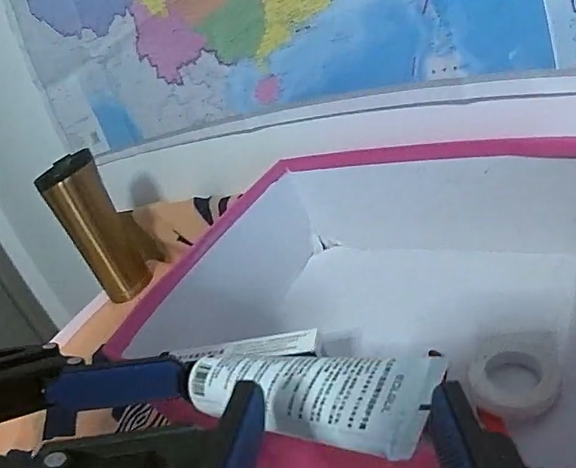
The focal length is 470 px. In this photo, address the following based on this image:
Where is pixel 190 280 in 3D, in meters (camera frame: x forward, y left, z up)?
(0.350, 0.075, -0.035)

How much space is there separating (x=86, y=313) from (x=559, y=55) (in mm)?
617

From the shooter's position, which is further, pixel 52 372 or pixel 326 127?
pixel 326 127

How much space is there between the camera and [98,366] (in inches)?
6.65

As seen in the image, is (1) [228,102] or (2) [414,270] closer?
(2) [414,270]

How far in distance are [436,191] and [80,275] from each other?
105.0 centimetres

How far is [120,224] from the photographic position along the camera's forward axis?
0.571 metres

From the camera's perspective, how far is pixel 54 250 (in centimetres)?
116.5

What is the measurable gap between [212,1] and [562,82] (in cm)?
33.4

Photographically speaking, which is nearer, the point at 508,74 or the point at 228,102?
the point at 508,74

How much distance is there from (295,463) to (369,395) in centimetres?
12.6

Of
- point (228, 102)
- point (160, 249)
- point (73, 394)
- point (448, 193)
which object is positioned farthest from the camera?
point (160, 249)

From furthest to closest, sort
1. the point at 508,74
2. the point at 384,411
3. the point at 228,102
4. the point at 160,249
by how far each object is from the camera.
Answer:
the point at 160,249 → the point at 228,102 → the point at 508,74 → the point at 384,411

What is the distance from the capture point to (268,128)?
48.4cm

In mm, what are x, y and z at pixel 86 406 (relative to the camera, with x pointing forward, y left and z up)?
(165, 83, -67)

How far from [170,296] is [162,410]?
0.273ft

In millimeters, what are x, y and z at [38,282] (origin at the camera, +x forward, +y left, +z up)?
(1384, 838, -142)

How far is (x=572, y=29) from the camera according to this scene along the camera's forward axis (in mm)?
260

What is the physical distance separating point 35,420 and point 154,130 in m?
0.391

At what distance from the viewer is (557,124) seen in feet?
1.006

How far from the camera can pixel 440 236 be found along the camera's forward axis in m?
0.381

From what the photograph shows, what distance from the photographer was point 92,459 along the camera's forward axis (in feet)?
0.367

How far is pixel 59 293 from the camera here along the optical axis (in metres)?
1.373
